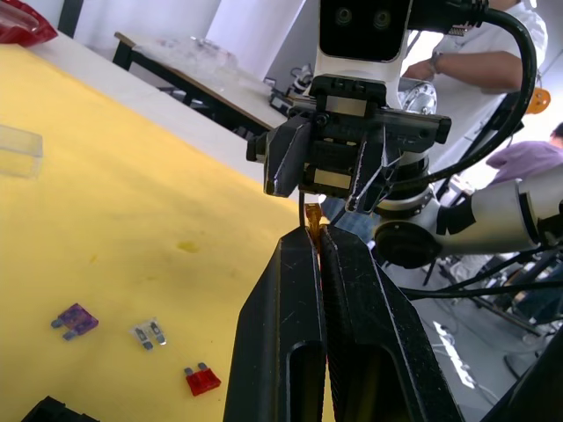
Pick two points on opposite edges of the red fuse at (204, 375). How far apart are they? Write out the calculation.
Physical size ≈ 1.5 cm
Endpoints: (188, 383), (213, 372)
Size in the image = √((213 - 188)² + (383 - 372)²) = 27 px
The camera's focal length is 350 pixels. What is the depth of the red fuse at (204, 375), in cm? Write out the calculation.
Depth = focal length × physical size / size in the image = 350 × 1.5 / 27 = 19.4 cm
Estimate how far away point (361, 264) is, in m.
0.071
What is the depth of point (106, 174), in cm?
33.8
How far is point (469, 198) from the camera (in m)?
0.347
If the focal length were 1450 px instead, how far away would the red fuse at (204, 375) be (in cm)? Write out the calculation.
Depth = focal length × physical size / size in the image = 1450 × 1.5 / 27 = 80.6 cm
